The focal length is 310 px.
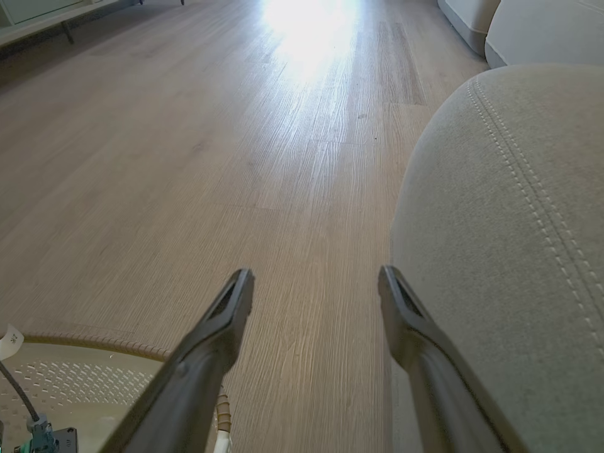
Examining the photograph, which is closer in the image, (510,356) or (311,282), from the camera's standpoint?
(510,356)

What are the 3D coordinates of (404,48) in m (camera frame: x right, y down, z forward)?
(0.484, -0.845, 1.453)

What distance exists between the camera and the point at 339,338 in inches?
18.30

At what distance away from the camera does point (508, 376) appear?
144mm

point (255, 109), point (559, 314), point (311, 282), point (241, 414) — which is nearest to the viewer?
point (559, 314)

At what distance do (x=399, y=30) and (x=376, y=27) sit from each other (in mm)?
137

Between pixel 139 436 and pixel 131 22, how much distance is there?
2.310m

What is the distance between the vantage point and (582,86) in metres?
0.235

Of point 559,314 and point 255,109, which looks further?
point 255,109

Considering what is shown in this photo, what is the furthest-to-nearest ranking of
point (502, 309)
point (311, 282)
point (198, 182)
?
point (198, 182), point (311, 282), point (502, 309)

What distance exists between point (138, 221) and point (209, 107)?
52.3 centimetres

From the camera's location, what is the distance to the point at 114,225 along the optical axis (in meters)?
0.637

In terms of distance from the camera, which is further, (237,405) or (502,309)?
(237,405)

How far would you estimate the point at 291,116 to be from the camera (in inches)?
38.05

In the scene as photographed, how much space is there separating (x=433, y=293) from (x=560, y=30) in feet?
3.092

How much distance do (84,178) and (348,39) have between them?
136.2cm

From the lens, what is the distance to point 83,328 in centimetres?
48.2

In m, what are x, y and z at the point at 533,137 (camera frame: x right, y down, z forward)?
(0.158, -0.061, 0.206)

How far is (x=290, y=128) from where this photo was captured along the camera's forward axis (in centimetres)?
91.4

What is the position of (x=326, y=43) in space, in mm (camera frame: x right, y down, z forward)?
(121, -886, 1496)

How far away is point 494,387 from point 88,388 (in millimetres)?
363

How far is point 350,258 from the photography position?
0.573m

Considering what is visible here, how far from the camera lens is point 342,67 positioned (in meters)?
1.271
